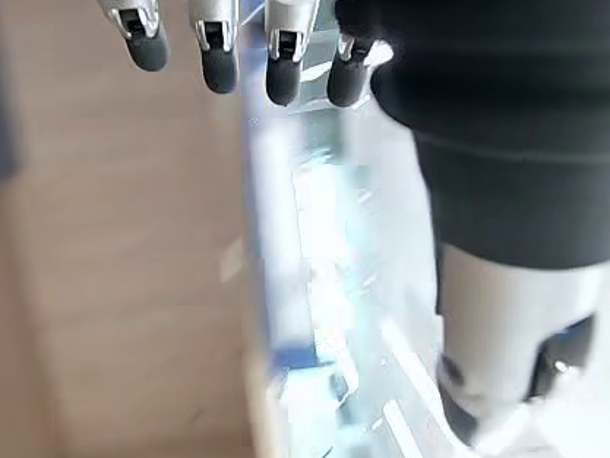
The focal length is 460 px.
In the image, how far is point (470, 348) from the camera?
0.093 metres

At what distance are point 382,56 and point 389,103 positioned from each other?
0.082m

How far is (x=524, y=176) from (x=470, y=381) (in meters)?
0.046

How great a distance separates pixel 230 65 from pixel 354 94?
0.155 feet

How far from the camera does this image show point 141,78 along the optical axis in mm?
635

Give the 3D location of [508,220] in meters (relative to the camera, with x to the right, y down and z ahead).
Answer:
(0.031, -0.001, 0.074)

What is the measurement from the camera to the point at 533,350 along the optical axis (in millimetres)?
88

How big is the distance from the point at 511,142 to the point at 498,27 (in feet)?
0.051

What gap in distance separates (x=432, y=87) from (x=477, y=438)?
0.262 feet

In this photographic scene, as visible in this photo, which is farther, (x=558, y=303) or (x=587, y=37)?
(x=558, y=303)

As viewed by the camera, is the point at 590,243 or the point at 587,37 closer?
the point at 587,37

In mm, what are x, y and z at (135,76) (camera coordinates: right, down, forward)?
(-245, -221, 633)

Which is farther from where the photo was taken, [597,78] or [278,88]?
[278,88]

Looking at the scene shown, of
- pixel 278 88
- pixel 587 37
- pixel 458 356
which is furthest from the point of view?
pixel 278 88

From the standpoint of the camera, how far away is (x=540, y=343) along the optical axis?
0.285 feet

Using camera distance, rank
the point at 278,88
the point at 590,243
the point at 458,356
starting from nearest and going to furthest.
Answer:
the point at 590,243 → the point at 458,356 → the point at 278,88

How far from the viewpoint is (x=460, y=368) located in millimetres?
96

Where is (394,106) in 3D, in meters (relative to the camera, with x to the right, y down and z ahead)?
(0.014, -0.019, 0.072)

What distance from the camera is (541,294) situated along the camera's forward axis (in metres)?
0.080

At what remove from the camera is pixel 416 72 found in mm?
66

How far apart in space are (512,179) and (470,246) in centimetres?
1.5

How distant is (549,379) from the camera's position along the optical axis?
3.63 inches

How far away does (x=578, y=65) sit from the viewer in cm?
5.6
